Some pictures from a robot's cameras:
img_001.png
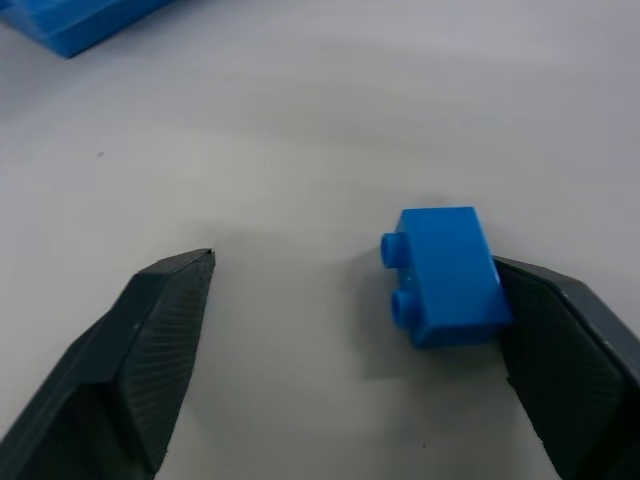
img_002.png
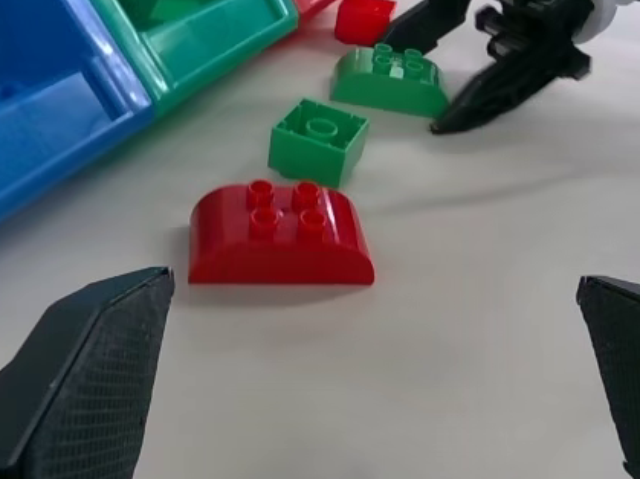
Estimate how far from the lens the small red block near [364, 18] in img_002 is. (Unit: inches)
13.7 inches.
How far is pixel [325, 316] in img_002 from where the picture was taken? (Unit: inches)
7.7 inches.
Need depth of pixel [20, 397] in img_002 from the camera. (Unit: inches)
2.5 inches.
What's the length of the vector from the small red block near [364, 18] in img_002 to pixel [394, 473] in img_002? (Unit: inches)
10.7 inches.
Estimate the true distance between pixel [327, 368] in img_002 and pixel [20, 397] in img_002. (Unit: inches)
4.9 inches.
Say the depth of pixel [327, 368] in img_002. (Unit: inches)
7.1 inches.
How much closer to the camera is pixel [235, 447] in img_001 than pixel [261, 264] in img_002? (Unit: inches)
4.6 inches.
